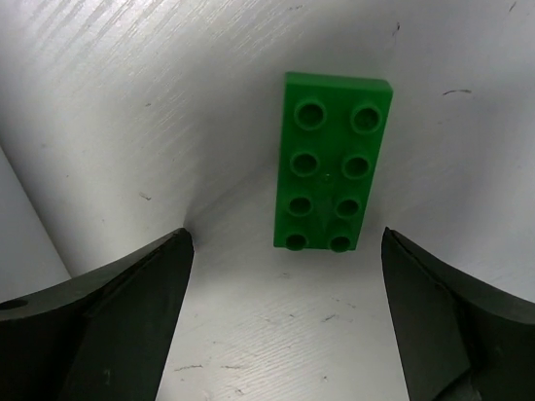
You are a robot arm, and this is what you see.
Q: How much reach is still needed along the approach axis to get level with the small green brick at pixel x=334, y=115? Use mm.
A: roughly 6 mm
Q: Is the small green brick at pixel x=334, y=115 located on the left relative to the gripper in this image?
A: no
